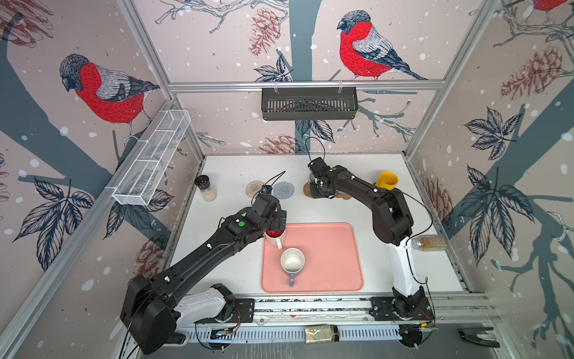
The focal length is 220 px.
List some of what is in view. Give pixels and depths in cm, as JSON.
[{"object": "black hanging basket", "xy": [308, 104], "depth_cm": 107.3}, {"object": "black-lid spice jar", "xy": [202, 182], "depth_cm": 97.4}, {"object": "white wire mesh basket", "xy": [174, 123], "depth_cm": 93.8}, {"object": "clear jar with grains", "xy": [432, 243], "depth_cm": 85.0}, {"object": "white mug purple handle", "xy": [292, 261], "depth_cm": 84.6}]
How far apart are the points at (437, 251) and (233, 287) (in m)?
0.810
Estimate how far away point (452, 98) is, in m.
0.960
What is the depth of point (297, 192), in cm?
107.1
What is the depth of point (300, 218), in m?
0.977
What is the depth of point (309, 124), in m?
1.142
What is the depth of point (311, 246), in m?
0.884
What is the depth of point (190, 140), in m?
1.167
